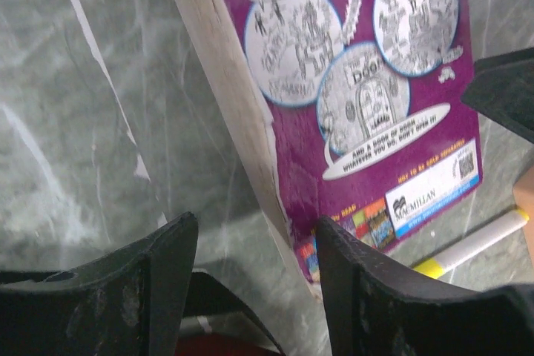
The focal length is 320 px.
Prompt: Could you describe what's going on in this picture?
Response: A black gripper is positioned near a worn purple book lying on a grey, marble-look surface. The book's cover has round line drawings, white labels and some small colourful pictures, and a white stick with a yellow end lies beside it. Another black object reaches in from the right.

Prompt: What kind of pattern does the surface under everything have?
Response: It is grey with pale, streaky veins that look like marble.

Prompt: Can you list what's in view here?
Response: There is a purple book with a worn edge, a white pen-like stick with a yellow end, black gripper jaws, another black object at the right, and a bit of what looks like skin at the right edge.

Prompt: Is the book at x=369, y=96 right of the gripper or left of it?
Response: Hmm, right.

